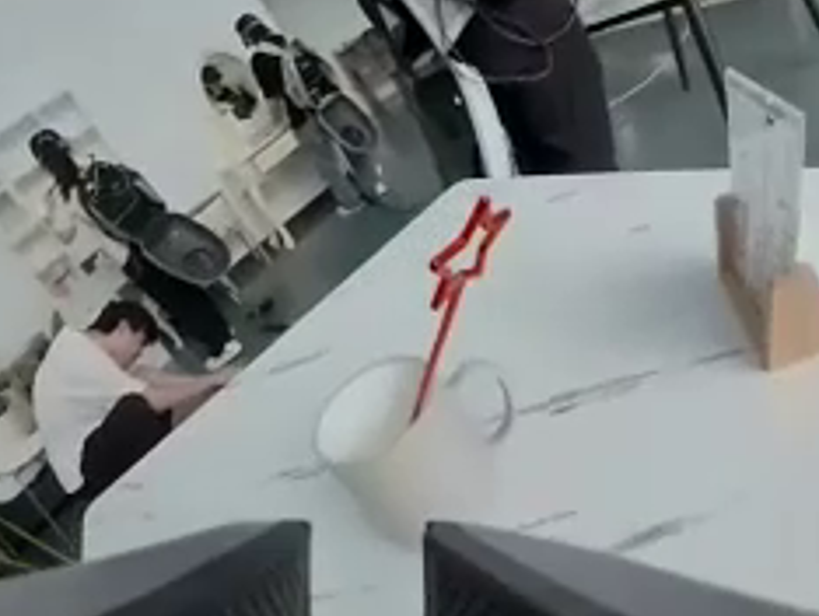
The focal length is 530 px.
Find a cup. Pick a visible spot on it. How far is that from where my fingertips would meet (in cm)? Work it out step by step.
Where the fingertips would meet: at (345, 522), depth ≈ 10.7 cm
Cup: at (425, 470), depth ≈ 27.6 cm
Forward = object depth - fingertip depth = 27.6 - 10.7 = 16.9 cm
Right of the fingertips ≈ 3.2 cm
Down from the fingertips ≈ 5.4 cm
Straight-line distance = √(forward² + right² + down²) = √(16.9² + 3.2² + 5.4²) = 18.0 cm
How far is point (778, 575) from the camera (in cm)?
18.0
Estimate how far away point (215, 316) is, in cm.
275.9
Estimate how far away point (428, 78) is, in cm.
128.0
